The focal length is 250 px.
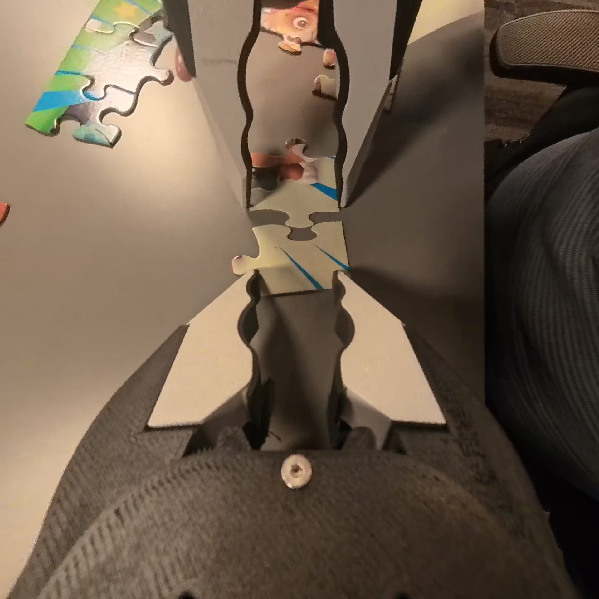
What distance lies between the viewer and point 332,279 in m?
0.156

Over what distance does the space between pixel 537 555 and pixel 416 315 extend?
120 millimetres

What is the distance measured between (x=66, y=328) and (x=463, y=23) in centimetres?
36.7

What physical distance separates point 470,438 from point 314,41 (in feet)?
0.885

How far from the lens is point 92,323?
0.142 m

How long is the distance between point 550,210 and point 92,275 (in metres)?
0.307

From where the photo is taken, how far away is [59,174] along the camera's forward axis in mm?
161

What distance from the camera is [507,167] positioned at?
0.269m

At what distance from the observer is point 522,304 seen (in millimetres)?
186

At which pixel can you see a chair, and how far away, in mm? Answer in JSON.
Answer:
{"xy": [551, 39], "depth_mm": 297}

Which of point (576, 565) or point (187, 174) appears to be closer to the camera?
point (187, 174)

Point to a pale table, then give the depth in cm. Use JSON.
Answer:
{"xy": [113, 259], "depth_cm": 15.1}

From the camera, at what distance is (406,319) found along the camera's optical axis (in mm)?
153

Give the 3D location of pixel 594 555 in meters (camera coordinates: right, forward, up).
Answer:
(0.241, 0.205, -0.209)

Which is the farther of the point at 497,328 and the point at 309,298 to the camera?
the point at 497,328

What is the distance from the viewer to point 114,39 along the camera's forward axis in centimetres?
18.4

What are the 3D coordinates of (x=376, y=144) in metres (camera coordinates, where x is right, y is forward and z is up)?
(0.055, 0.179, 0.110)

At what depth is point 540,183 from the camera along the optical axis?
0.204m

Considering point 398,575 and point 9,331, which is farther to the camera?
point 9,331
